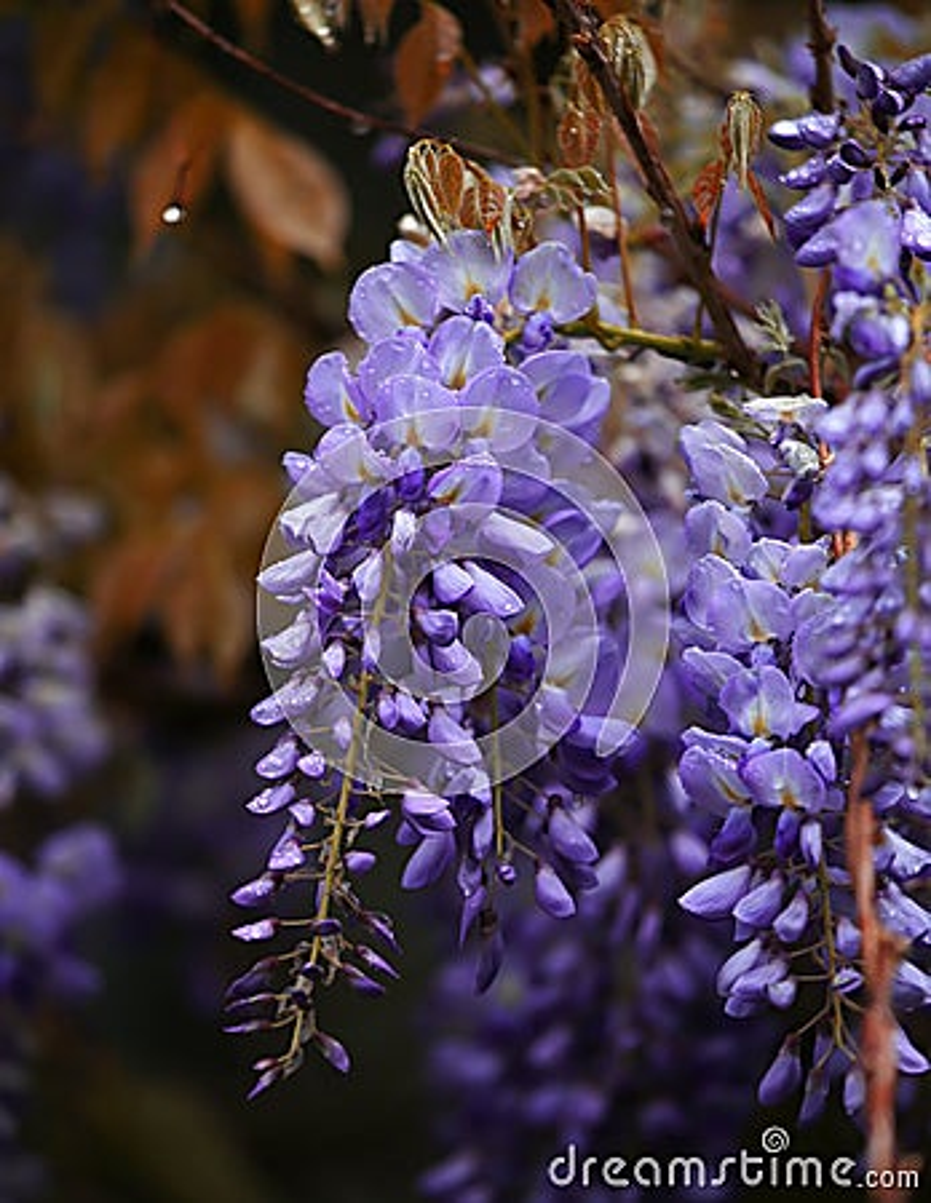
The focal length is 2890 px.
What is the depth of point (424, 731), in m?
0.648
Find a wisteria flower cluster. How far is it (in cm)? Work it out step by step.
Pixel: (450, 618)
Opposite edges: (338, 1059), (498, 257)
Apparent size = √((498 − 338)² + (1059 − 257)²) = 818 px
Actual size ≈ 18.6 cm
Depth = focal length × actual size ÷ apparent size = 2890 × 18.6 ÷ 818 = 65.7 cm
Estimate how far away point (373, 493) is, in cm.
64.8
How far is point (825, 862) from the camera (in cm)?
65.9
